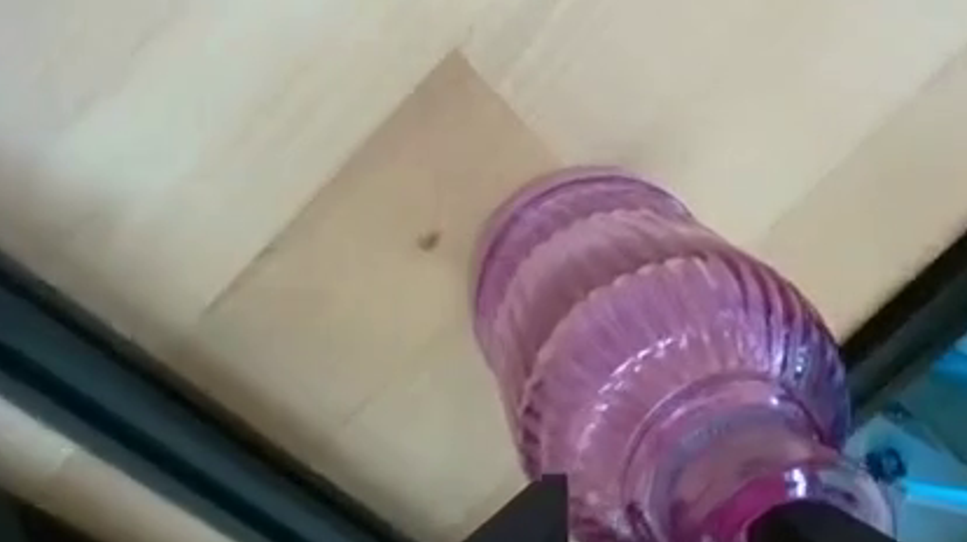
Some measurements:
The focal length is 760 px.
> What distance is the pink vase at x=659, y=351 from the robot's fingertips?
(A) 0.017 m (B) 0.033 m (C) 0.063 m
(B) 0.033 m
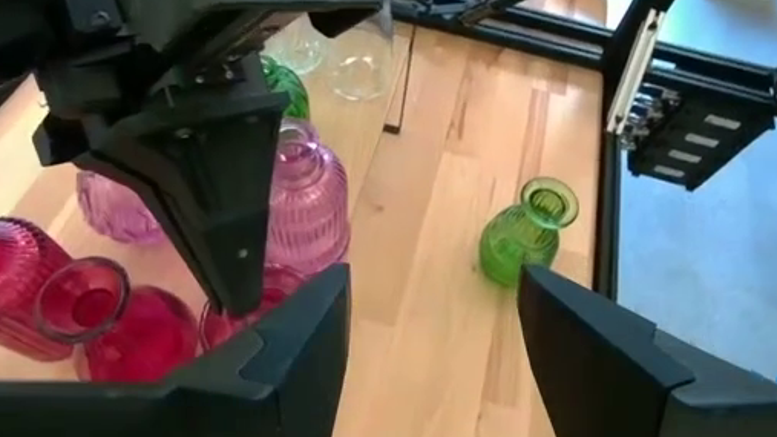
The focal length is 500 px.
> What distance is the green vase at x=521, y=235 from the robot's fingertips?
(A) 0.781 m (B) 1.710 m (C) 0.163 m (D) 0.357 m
(D) 0.357 m
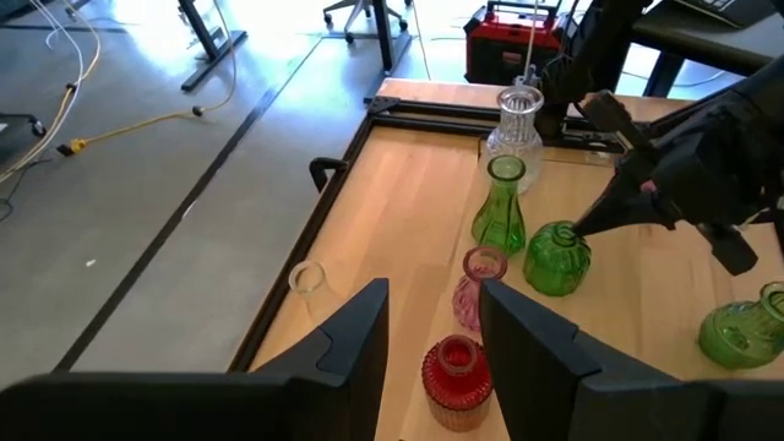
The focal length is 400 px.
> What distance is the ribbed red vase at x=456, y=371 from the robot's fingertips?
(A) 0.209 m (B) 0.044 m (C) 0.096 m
(A) 0.209 m
